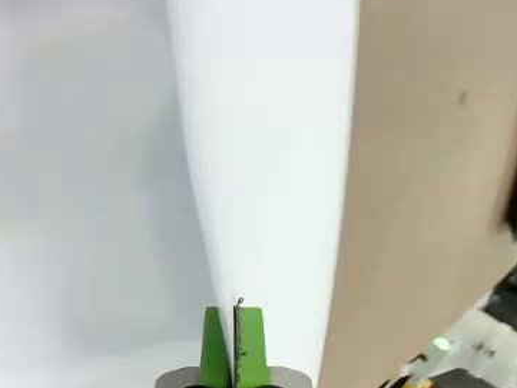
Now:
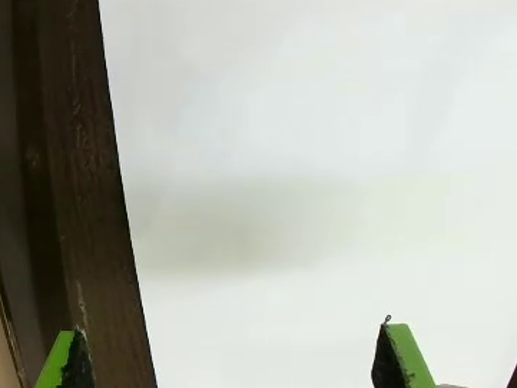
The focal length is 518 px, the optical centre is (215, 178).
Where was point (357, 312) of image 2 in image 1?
[54, 233]
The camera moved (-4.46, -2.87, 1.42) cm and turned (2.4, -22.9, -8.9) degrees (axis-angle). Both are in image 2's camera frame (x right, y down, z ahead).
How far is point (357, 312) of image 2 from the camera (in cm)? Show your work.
Same point in image 1: (54, 233)
Lens distortion: too large to triangulate
Estimated depth ~ 21.0 cm
